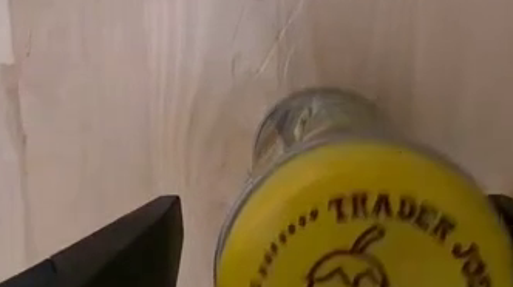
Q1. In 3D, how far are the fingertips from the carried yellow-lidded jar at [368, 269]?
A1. 3.6 cm

